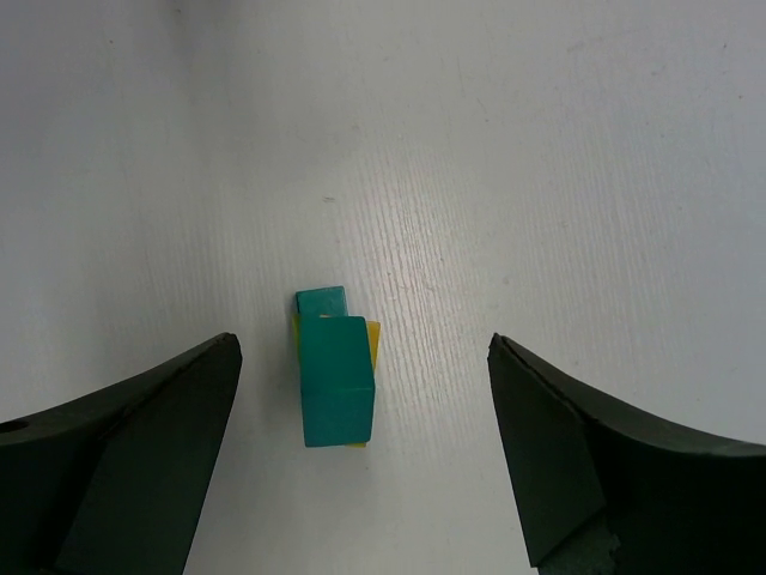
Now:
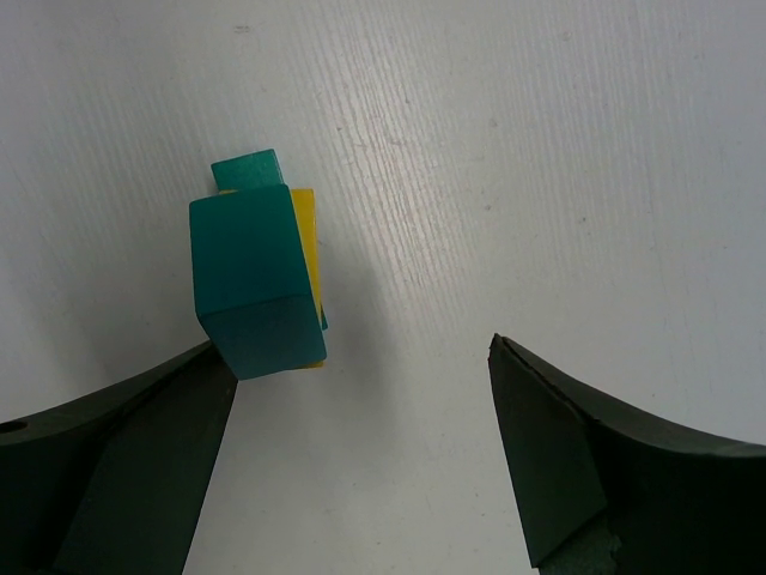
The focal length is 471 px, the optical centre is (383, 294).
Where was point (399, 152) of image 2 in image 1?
[432, 296]
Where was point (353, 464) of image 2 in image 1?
[365, 557]
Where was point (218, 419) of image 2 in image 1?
on the gripper
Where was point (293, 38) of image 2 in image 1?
[364, 209]
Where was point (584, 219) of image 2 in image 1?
[577, 363]
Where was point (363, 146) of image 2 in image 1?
[405, 289]
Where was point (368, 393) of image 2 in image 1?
[386, 491]
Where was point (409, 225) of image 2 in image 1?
[435, 352]
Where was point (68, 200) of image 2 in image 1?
[182, 304]
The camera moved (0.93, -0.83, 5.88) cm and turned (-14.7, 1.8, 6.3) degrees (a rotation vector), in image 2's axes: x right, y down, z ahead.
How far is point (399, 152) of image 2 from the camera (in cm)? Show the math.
Match in image 1: (432, 296)
Lens distortion: small
Without the rotation = (432, 296) rotated by (14.7, -1.8, -6.3) degrees = (412, 168)
Shift in y = 168 - 152 = 16 px
Pixels from centre = 168 - 294 = -126 px
Depth = (focal length · move down - pixels from centre · move ahead) / shift = (471 · (-0.83) - (-126) · 5.88) / 16 = (-390.93 - (-740.88)) / 16 = 349.95 / 16 = 21.9 cm
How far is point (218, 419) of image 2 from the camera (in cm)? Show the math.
Match in image 1: it moves with the camera, so can't triangulate
Depth ≈ 13.4 cm
